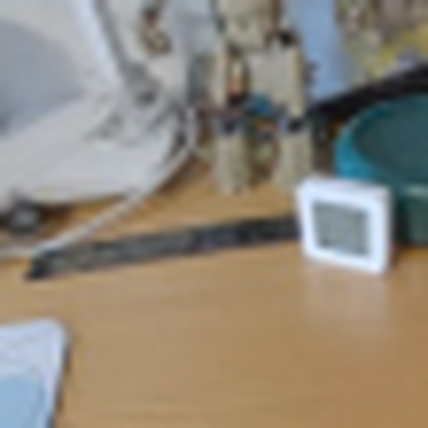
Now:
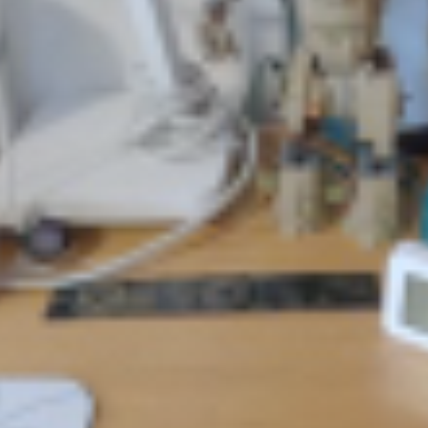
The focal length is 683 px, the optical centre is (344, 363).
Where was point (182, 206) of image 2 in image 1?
[135, 179]
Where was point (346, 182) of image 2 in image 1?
[270, 143]
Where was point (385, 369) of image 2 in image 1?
[308, 284]
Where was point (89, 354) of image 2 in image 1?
[64, 300]
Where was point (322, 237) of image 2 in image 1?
[256, 191]
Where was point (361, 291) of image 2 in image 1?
[288, 228]
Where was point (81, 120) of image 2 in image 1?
[49, 123]
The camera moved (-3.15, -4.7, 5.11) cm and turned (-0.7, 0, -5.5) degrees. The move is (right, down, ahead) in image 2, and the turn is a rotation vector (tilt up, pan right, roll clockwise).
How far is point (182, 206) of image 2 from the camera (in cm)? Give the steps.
Same point in image 1: (135, 179)
Lens distortion: too large to triangulate
Depth ~ 33.2 cm
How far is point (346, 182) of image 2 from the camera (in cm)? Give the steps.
Same point in image 1: (270, 143)
Lens distortion: too large to triangulate
Depth ~ 33.6 cm
